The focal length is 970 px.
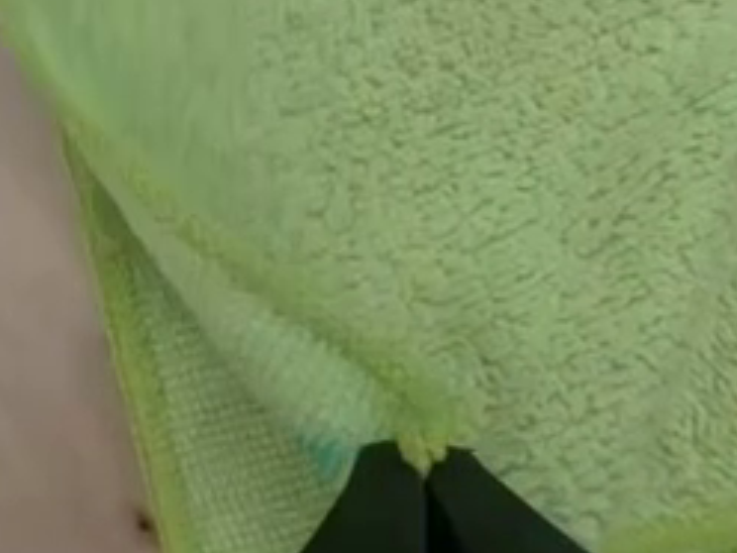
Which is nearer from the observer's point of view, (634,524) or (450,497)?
(450,497)

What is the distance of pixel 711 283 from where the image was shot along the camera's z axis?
0.151 m

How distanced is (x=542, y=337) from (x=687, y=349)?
24 mm

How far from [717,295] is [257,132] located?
75 millimetres

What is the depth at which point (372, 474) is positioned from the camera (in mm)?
93

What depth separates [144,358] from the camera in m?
0.145

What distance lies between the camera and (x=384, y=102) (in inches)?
5.75

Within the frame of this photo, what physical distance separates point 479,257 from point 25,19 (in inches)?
2.96

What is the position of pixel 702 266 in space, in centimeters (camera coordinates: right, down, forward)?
(5.1, -0.1, 15.1)

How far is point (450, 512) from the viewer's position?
0.084 m

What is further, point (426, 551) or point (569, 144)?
point (569, 144)

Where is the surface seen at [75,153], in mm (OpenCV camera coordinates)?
(-44, -18, 144)

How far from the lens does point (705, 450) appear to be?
0.491 ft

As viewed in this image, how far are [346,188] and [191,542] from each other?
0.189ft

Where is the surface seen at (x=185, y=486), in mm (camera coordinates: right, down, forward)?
(-28, 32, 143)

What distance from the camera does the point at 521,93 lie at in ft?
0.490

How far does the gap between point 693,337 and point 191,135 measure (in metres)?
0.082

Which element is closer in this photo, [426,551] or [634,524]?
[426,551]

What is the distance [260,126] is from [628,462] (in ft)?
0.245

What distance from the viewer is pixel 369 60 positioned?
14.7 cm

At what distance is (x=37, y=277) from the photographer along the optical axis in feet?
0.480
